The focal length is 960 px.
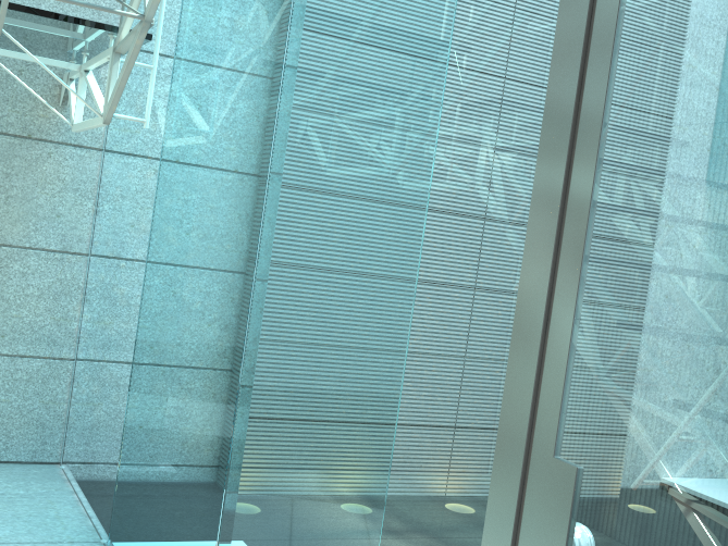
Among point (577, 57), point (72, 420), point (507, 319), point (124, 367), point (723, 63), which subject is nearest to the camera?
point (723, 63)

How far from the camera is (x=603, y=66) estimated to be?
1047mm

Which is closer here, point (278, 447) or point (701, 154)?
point (701, 154)

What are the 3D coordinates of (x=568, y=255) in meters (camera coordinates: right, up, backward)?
(0.23, 0.02, -1.07)

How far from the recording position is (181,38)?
2767mm

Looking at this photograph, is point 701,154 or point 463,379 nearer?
point 701,154

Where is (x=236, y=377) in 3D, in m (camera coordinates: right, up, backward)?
(-0.27, -0.22, -2.01)

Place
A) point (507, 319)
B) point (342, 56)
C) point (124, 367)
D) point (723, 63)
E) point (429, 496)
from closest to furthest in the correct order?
1. point (723, 63)
2. point (507, 319)
3. point (429, 496)
4. point (342, 56)
5. point (124, 367)

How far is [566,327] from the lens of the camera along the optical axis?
105 cm

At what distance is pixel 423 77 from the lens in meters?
1.43

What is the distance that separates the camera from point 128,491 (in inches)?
107

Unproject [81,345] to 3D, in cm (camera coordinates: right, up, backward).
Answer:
(-105, -27, -360)

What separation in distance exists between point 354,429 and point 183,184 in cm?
126

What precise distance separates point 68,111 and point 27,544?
1.60m

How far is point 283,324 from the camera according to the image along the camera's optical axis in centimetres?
181

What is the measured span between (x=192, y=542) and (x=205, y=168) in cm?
89

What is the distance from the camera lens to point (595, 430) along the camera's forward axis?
100cm

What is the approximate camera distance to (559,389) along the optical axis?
41.5 inches

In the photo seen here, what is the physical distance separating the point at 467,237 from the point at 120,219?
7.18 feet

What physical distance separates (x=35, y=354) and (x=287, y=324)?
7.04 feet

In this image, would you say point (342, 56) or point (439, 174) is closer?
point (439, 174)

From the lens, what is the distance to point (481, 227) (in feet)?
4.07

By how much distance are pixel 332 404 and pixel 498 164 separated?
552mm
